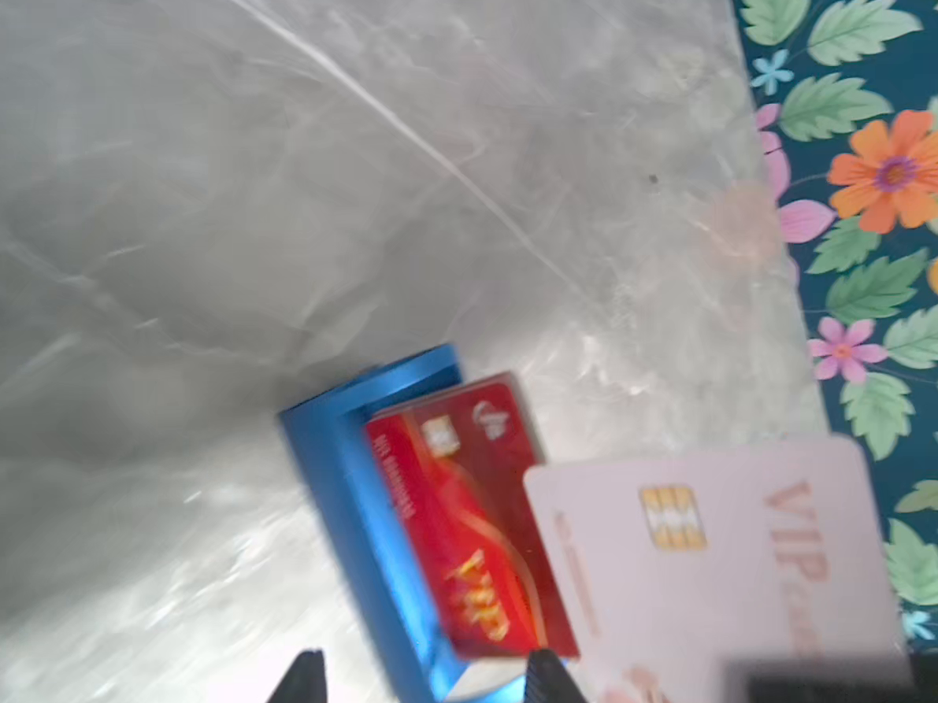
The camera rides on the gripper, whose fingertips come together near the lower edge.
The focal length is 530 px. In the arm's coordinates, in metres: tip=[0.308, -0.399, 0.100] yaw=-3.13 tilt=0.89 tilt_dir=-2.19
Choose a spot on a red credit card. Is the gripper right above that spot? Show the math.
Red credit card: pixel (452, 445)
Where the gripper would land: (429, 682)
Error right in the picture ~ 0.038 m
Error up in the picture ~ 0.045 m
Picture right, in the arm's axes = (cos(yaw), sin(yaw)) = (cos(-3.13), sin(-3.13)) = (-1.000, -0.012)
Picture up, in the arm's axes = (-sin(yaw), cos(yaw)) = (0.012, -1.000)
Move = error right * picture right + error up * picture up = 0.038 * (-1.000, -0.012) + 0.045 * (0.012, -1.000) = (-0.037, -0.045) m
Goal = tip + move = (0.308, -0.399) + (-0.037, -0.045) = (0.271, -0.444) m
Length of the move = sqrt((-0.037)**2 + (-0.045)**2) = 0.058 m
Lined up (within 0.02 m)? 0.058 >= 0.02, so no
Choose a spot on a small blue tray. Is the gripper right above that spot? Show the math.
Small blue tray: pixel (326, 422)
Where the gripper would land: (429, 682)
Error right in the picture ~ 0.008 m, ignoring height (the point only appears left of the landing spot because of the viewpoint)
Error up in the picture ~ 0.052 m
Picture right, in the arm's axes = (cos(yaw), sin(yaw)) = (cos(-3.13), sin(-3.13)) = (-1.000, -0.012)
Picture up, in the arm's axes = (-sin(yaw), cos(yaw)) = (0.012, -1.000)
Move = error right * picture right + error up * picture up = 0.008 * (-1.000, -0.012) + 0.052 * (0.012, -1.000) = (-0.007, -0.052) m
Goal = tip + move = (0.308, -0.399) + (-0.007, -0.052) = (0.301, -0.451) m
Length of the move = sqrt((-0.007)**2 + (-0.052)**2) = 0.052 m
Lined up (within 0.02 m)? 0.052 >= 0.02, so no
